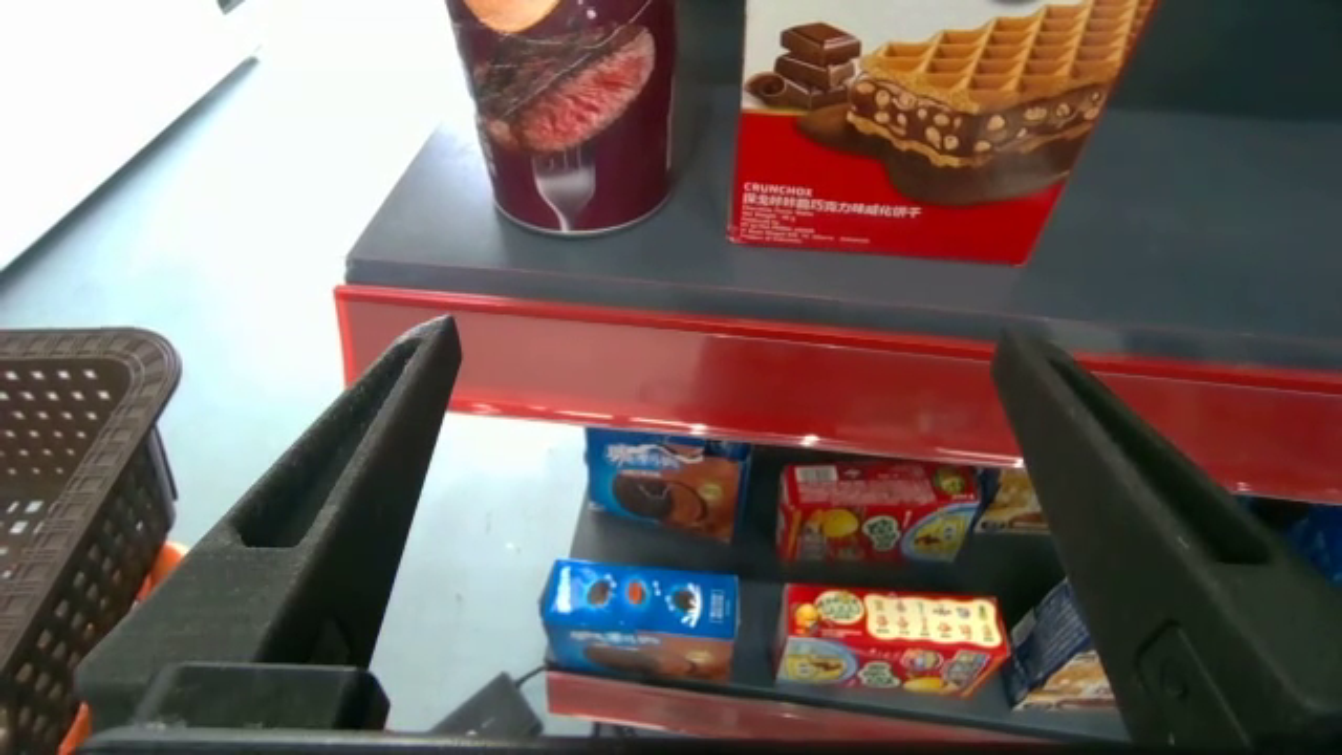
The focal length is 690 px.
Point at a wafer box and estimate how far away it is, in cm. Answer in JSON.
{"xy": [925, 101], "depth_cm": 18.5}
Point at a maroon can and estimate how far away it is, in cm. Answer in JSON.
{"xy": [571, 59], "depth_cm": 19.3}
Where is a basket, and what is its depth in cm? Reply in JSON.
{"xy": [87, 378], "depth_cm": 28.4}
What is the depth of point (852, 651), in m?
0.471
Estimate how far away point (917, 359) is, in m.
0.208
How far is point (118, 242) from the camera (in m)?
1.550
